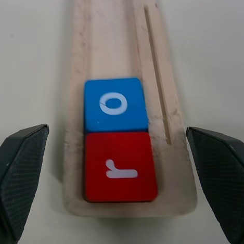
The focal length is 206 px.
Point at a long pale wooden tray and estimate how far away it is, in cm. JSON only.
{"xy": [114, 61], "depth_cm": 12.9}
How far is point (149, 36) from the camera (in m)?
0.13
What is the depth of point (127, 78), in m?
0.11
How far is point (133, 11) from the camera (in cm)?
14.3
